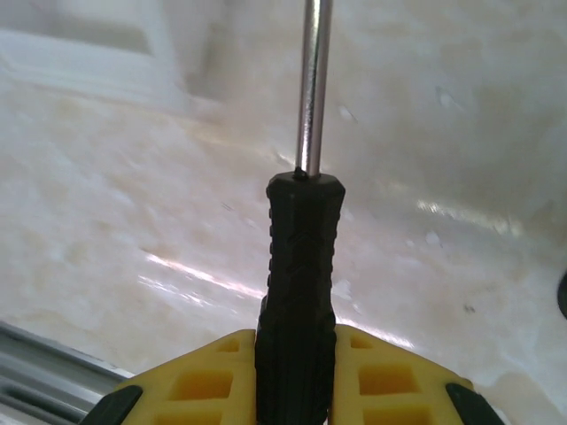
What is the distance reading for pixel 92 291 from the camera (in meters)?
0.23

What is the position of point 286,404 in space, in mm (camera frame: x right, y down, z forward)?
(1, 39, 71)

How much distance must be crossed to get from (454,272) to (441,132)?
0.246 feet

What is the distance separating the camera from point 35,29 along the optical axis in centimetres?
21.5

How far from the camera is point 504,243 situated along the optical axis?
0.596ft

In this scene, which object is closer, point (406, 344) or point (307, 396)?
point (307, 396)

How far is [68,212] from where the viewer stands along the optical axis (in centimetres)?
22.4

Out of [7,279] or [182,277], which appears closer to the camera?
[182,277]

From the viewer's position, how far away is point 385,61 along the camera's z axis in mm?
183

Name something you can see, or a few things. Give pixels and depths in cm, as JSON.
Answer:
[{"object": "thin metal shaft", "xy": [312, 88], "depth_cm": 7.0}, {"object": "screwdriver", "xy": [299, 266], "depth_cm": 6.9}]

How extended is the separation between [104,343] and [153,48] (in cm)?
19.0

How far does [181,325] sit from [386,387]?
6.85 inches

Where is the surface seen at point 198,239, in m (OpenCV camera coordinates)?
(-0.051, 0.014, 0.211)

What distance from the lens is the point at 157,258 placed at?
21.7 cm

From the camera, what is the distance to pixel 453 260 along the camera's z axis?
0.613 feet

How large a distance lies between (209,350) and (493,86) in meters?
0.18

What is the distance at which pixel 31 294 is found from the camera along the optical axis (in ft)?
0.77

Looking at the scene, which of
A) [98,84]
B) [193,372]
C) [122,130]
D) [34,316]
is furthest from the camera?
[34,316]
